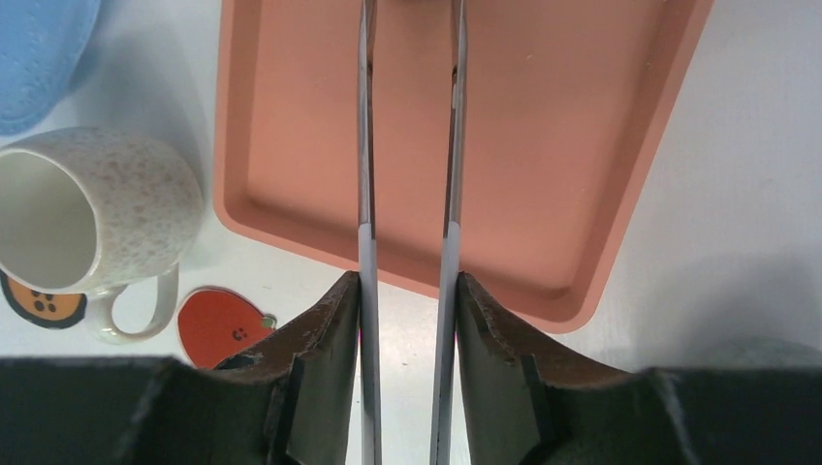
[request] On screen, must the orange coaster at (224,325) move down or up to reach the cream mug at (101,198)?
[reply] up
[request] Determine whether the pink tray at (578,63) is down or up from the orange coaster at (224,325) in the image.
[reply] up
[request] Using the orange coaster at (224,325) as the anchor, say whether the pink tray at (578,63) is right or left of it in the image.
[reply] right
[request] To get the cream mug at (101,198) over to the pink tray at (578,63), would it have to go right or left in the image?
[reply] right
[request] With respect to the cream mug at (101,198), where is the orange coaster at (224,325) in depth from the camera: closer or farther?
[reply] farther
